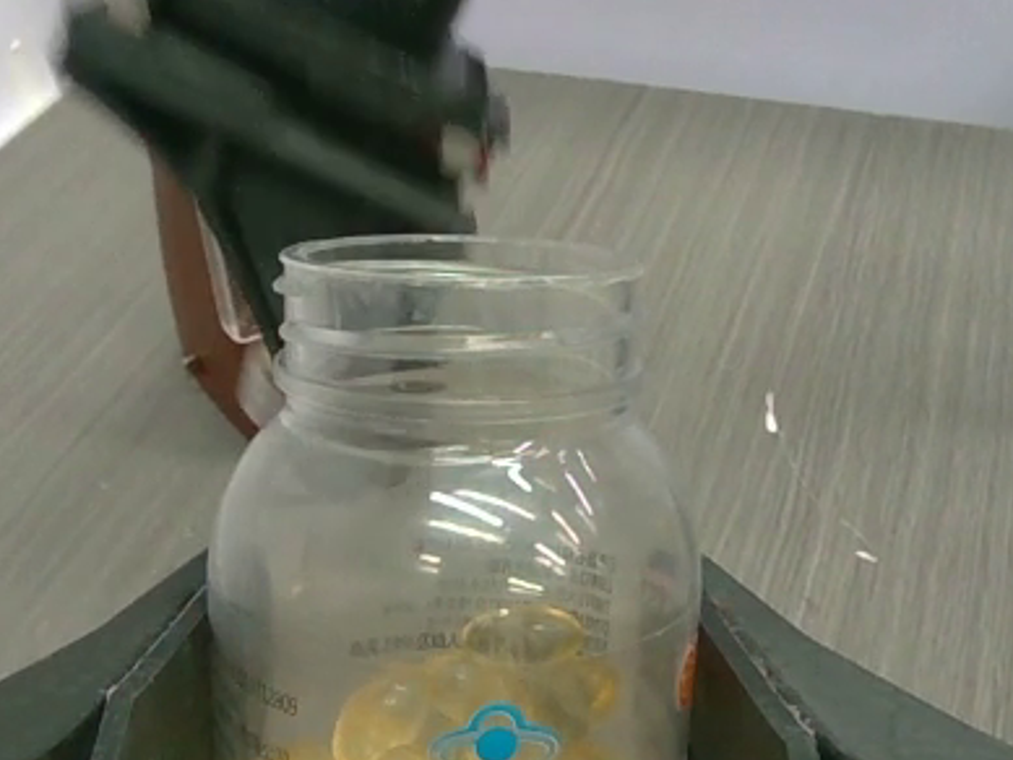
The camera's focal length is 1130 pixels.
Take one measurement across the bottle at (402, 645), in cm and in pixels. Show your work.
Real size ~ 4.5 cm
Opposite edges: (217, 645), (691, 645)
Size in pixels = 691 - 217 = 474 px
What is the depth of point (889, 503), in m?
0.484
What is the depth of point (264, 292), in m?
0.277
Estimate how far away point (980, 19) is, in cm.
67.7
